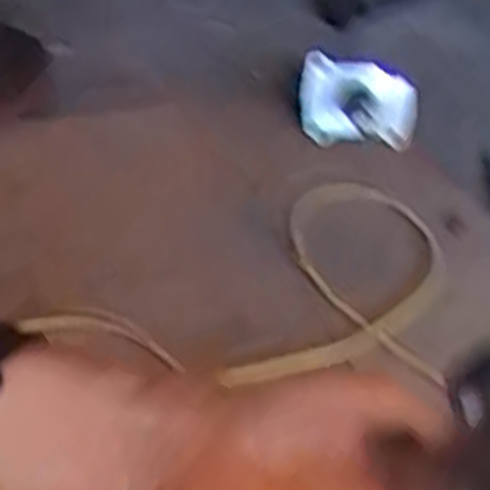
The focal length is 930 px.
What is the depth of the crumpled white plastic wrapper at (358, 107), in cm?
116.1
